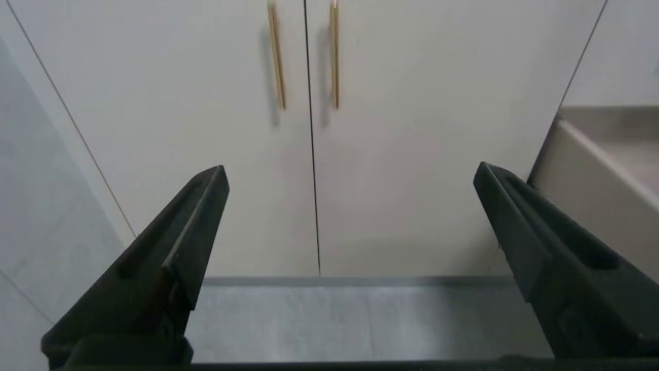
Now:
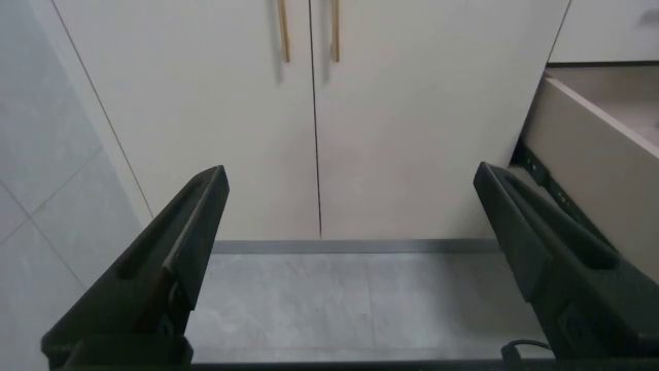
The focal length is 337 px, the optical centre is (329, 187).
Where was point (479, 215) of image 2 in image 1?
[484, 252]
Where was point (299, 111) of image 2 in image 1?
[296, 154]
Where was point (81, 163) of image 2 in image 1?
[65, 210]
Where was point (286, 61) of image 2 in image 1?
[283, 107]
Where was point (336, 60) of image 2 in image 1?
[335, 106]
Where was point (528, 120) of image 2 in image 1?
[537, 161]
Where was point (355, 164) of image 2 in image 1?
[355, 204]
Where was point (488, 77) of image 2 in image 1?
[496, 121]
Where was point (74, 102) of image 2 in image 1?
[56, 147]
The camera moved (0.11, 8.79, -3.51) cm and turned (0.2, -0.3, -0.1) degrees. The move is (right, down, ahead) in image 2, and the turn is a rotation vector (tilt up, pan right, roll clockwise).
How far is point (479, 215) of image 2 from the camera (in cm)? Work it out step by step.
In image 1: (484, 252)
Lens distortion: small
Without the rotation = (484, 252) rotated by (-0.2, 0.3, 0.1) degrees = (486, 254)
Shift in y = 254 - 215 = 39 px
Pixels from centre = 254 - 187 = 67 px
Depth = (focal length * move down - pixels from centre * move ahead) / shift = (337 * 8.79 - 67 * (-3.51)) / 39 = (2962.23 - (-235.17)) / 39 = 3197.4 / 39 = 82.0 cm
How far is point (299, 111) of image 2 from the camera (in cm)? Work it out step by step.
In image 1: (296, 154)
Lens distortion: small
Without the rotation = (296, 154) rotated by (-0.2, 0.3, 0.1) degrees = (298, 155)
Shift in y = 155 - 111 = 44 px
Pixels from centre = 155 - 187 = -32 px
Depth = (focal length * move down - pixels from centre * move ahead) / shift = (337 * 8.79 - (-32) * (-3.51)) / 44 = (2962.23 - 112.32) / 44 = 2849.91 / 44 = 64.8 cm
